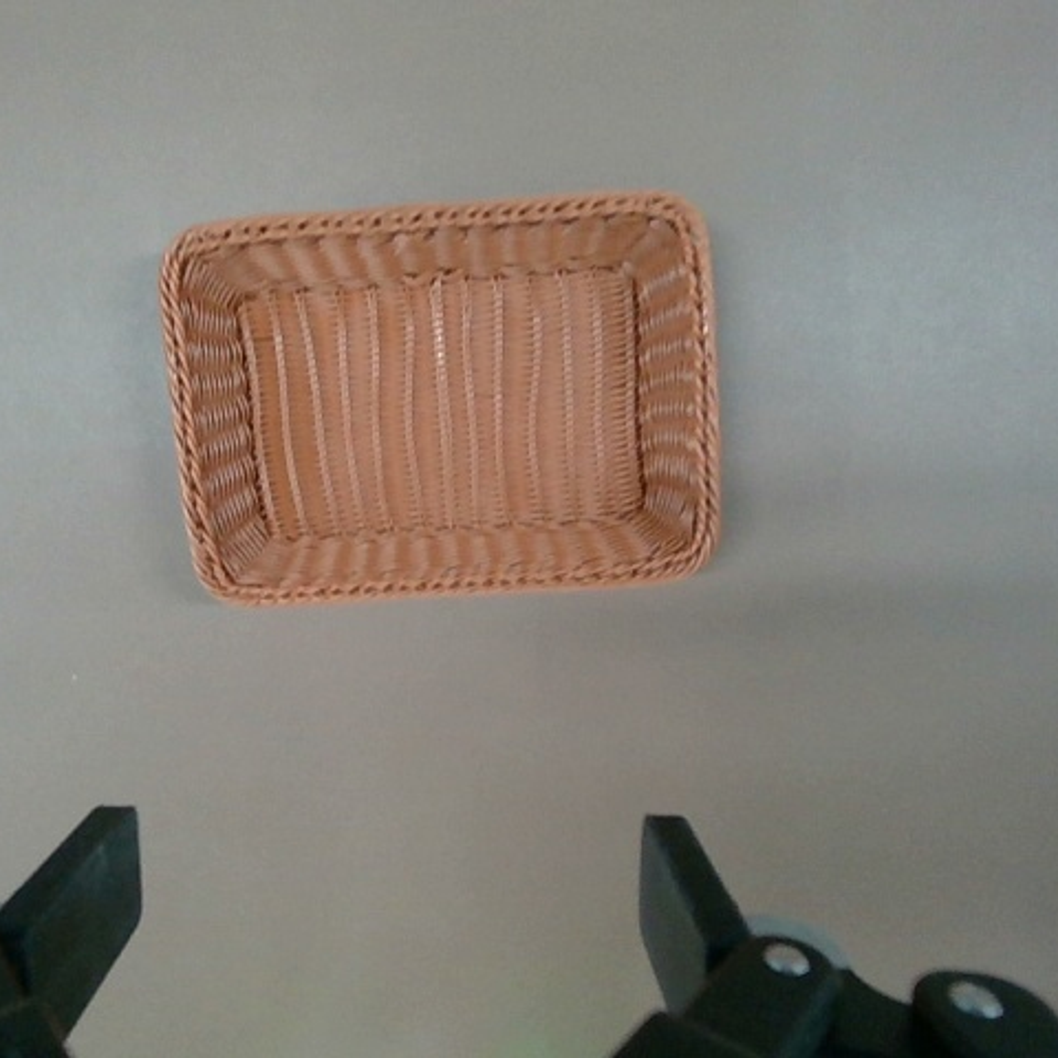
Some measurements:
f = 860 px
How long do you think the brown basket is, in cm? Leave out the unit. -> 34.3
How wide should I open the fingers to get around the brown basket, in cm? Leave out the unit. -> 24.5
